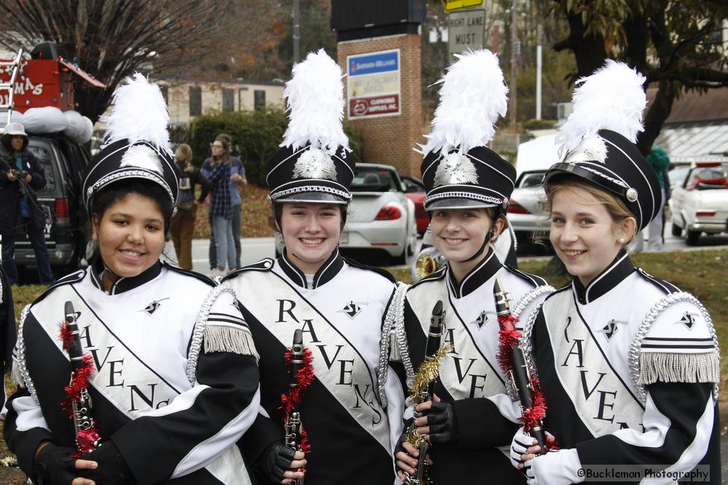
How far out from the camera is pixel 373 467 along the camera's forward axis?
11.0 ft

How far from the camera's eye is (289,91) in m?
3.57

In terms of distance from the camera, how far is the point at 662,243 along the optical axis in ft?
49.7

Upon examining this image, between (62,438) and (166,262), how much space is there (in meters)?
0.70

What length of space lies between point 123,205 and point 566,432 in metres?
1.68

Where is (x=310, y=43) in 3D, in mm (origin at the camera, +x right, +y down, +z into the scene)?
(-2585, -9600, 39344)

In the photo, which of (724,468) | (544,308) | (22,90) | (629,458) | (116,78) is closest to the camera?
(629,458)

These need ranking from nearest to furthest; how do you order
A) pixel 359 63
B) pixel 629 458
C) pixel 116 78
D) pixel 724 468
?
pixel 629 458, pixel 724 468, pixel 116 78, pixel 359 63

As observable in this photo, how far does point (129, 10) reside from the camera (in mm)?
12734

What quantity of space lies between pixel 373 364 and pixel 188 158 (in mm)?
8986

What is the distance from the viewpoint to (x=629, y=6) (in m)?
7.59

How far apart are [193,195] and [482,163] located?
8.69 meters

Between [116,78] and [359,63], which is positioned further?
[359,63]

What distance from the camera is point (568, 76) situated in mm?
9086

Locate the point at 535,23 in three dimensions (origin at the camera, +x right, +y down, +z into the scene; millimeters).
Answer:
(9400, -12014, 44656)

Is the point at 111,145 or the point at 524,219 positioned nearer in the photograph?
the point at 111,145

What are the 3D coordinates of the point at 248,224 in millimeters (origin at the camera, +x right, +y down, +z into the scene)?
(-2951, -465, 20828)

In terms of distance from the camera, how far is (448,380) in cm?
318

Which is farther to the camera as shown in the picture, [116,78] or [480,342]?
[116,78]

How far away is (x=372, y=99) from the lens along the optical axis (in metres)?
26.1

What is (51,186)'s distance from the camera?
10469 millimetres

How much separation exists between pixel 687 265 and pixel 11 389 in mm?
9456

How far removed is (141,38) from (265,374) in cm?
1116
